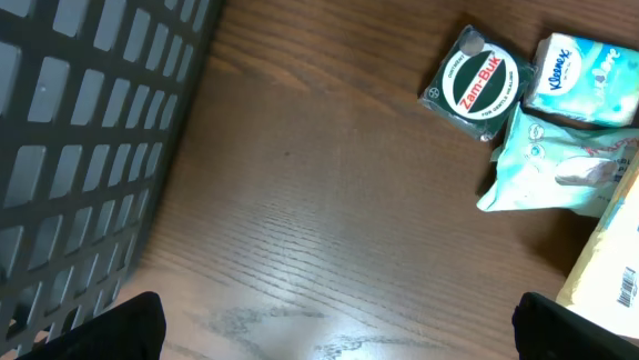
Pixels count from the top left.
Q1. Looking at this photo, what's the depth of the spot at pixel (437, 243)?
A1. Approximately 298 mm.

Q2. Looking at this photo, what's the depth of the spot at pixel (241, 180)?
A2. Approximately 312 mm.

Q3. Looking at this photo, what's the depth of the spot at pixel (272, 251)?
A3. Approximately 313 mm.

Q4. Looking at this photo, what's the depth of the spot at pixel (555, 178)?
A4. Approximately 255 mm.

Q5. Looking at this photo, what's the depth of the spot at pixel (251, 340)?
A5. Approximately 320 mm.

